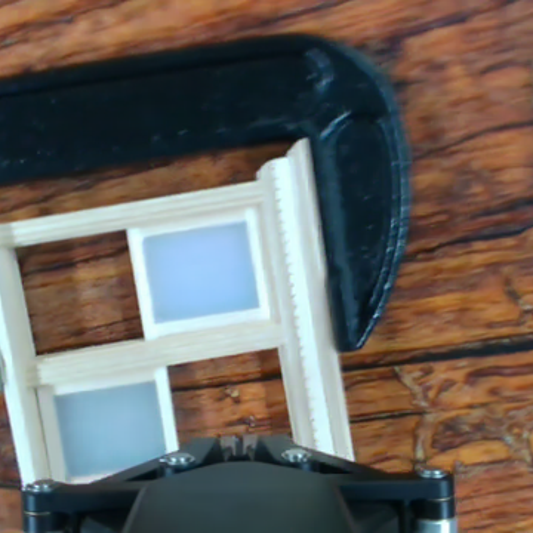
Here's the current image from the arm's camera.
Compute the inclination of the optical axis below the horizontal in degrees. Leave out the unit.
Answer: 86
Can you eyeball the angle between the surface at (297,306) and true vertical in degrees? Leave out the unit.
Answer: 57
